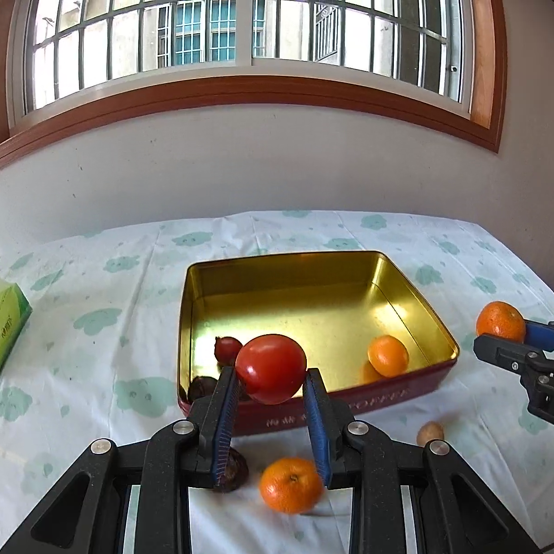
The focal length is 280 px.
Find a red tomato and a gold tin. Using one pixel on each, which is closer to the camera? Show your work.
Red tomato: at (271, 368), depth ≈ 10.9 cm
Gold tin: at (328, 321), depth ≈ 29.8 cm
Depths: 10.9 < 29.8
Closer: red tomato
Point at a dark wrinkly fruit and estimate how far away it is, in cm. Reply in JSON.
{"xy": [233, 473], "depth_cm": 15.8}
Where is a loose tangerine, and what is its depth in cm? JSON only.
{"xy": [292, 485], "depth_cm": 14.4}
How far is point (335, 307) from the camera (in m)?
0.316
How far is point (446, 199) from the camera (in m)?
0.665
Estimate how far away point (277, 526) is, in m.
0.144
